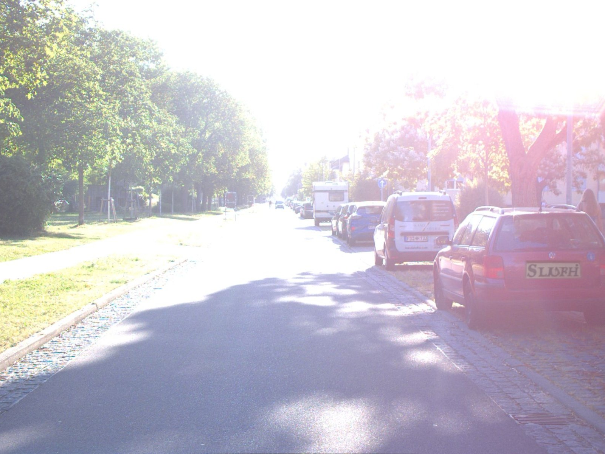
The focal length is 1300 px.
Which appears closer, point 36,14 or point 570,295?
point 570,295

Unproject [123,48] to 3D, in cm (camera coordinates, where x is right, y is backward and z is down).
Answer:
(-766, -5535, -757)

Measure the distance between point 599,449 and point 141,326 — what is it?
8.68 meters

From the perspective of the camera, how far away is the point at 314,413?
9.64 metres

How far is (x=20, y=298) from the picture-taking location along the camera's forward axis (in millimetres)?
18973

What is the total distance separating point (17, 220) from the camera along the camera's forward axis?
1675 inches

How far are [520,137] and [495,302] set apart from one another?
31246 mm

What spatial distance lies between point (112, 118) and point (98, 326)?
31.5 metres

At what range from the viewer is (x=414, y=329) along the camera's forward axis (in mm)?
16163

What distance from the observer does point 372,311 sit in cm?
1866

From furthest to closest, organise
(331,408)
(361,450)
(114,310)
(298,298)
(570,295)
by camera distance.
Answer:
(298,298) > (114,310) > (570,295) > (331,408) > (361,450)

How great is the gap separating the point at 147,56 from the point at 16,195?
50.3 feet

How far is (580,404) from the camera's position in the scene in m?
10.4

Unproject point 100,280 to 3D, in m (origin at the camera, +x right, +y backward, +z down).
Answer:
(-3.66, -23.46, 0.97)

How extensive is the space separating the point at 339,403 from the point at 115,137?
118 feet

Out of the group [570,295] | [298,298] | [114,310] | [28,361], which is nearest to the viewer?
[28,361]

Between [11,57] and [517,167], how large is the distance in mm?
33797

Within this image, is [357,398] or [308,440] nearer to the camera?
[308,440]

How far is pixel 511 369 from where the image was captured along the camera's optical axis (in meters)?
12.7

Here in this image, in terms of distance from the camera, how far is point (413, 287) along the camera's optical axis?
78.5ft

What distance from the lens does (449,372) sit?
12280 millimetres

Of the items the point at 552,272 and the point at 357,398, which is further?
the point at 552,272

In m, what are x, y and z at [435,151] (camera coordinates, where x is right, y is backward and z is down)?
(6.46, -62.83, -3.63)
